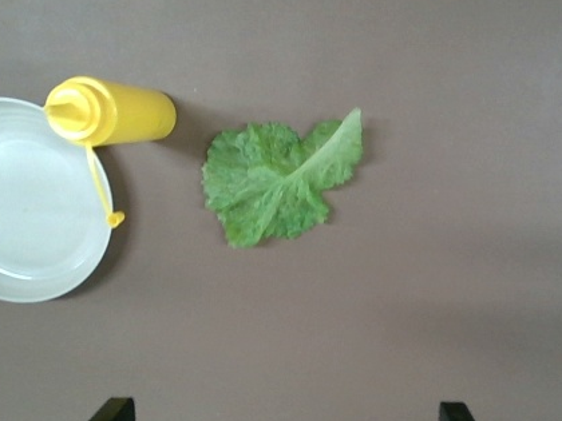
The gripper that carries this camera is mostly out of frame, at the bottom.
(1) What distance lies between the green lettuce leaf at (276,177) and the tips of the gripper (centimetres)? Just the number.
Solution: 33.0
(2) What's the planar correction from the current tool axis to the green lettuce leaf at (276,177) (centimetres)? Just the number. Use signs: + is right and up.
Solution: (-3.2, 6.7)
